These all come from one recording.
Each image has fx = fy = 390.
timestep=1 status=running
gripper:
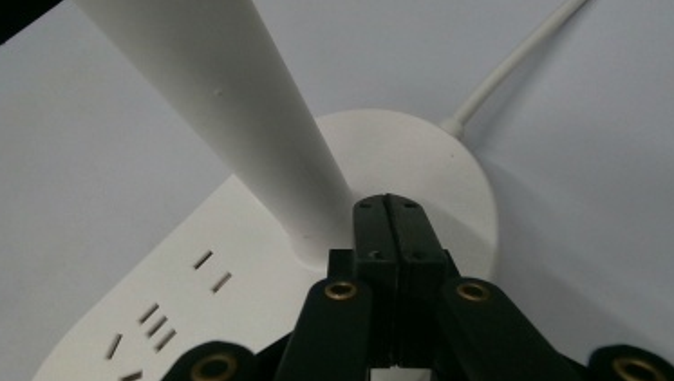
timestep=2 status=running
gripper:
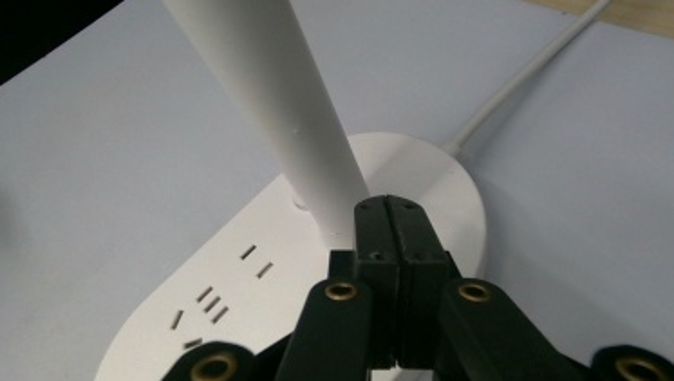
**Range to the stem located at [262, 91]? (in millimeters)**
That's 88mm.

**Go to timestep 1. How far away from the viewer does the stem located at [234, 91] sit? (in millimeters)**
68mm, roughly.

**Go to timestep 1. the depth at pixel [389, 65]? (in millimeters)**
Roughly 202mm from the viewpoint.

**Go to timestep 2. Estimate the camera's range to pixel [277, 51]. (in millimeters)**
Roughly 83mm.

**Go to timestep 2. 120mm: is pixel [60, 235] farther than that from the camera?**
yes

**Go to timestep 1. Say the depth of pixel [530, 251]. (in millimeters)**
That's 133mm.

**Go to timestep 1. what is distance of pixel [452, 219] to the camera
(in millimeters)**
116mm.

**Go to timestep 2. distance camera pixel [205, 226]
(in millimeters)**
I'd say 223mm.

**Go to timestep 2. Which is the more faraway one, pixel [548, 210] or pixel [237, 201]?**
The farther one is pixel [237, 201].

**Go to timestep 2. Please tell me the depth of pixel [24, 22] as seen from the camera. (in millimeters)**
It's about 442mm away.

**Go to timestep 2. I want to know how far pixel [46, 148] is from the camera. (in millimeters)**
It's 320mm away.

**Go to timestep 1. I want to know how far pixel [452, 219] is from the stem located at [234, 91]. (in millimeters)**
Straight line: 75mm.

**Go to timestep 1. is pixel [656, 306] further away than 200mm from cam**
no

